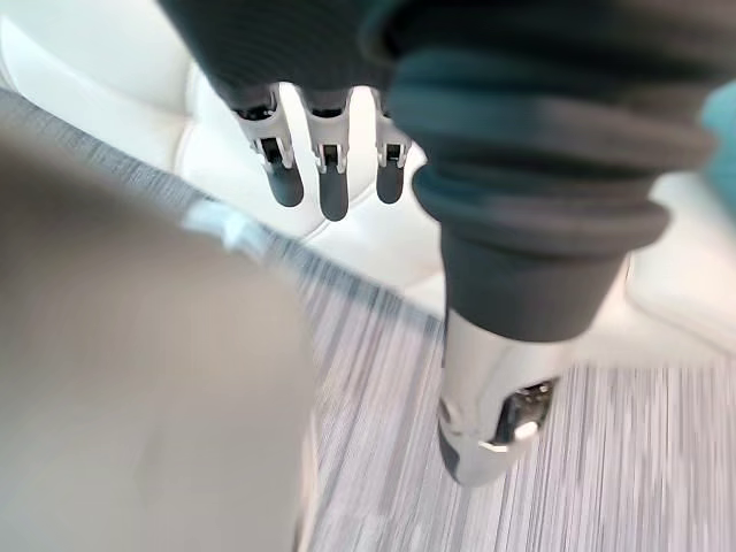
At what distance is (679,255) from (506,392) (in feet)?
1.818

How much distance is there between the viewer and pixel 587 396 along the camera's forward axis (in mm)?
1043

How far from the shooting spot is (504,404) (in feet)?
0.213

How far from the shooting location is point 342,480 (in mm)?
627

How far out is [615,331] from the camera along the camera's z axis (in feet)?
1.696

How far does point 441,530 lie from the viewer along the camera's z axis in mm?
712

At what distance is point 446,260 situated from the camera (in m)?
0.060

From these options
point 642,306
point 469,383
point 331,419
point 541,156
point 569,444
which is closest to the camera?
point 541,156

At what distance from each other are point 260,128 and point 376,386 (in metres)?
0.629

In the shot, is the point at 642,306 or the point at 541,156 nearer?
the point at 541,156

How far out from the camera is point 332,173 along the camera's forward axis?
0.162 meters

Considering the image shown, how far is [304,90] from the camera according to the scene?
68 millimetres

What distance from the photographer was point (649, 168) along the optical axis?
48 millimetres

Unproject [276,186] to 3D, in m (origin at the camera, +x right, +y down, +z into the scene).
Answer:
(-0.049, -0.048, 0.172)

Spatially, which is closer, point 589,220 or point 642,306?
point 589,220

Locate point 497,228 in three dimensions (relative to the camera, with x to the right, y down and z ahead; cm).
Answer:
(1.7, -0.8, 5.0)

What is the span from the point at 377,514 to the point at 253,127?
71.9 centimetres

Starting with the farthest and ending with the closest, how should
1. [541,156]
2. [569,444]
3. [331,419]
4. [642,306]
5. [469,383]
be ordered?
1. [569,444]
2. [331,419]
3. [642,306]
4. [469,383]
5. [541,156]

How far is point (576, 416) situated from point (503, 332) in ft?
3.781

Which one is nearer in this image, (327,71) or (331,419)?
(327,71)

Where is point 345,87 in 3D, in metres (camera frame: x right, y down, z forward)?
(-0.006, -0.038, 0.067)

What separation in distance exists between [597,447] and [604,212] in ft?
4.102

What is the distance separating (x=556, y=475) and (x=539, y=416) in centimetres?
105.5
